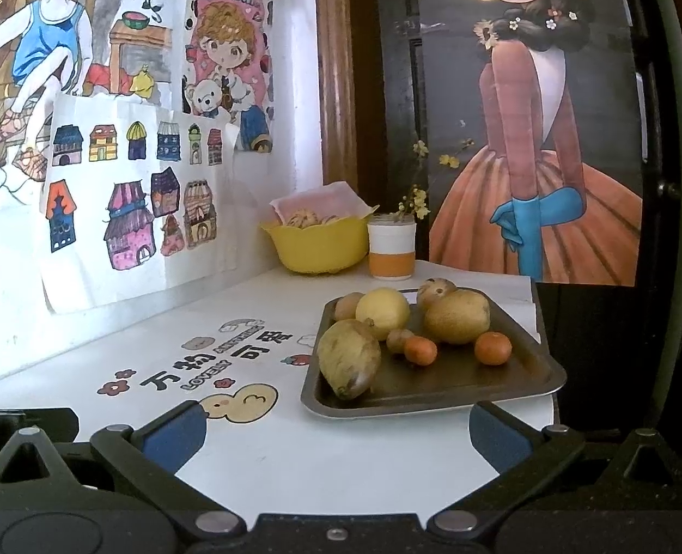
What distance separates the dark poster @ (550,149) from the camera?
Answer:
It's roughly 0.985 m from the lens.
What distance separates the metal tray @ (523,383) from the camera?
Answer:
It's roughly 0.313 m from the lens.
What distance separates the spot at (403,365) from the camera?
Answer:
It's roughly 0.378 m from the lens.
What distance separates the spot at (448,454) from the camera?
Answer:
It's roughly 0.250 m from the lens.
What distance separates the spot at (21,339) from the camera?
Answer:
It's roughly 0.364 m from the lens.
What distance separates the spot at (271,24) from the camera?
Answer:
It's roughly 0.780 m from the lens.
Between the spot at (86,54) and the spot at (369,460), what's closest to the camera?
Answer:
The spot at (369,460), it seems.
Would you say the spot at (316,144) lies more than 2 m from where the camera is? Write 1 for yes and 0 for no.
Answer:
0
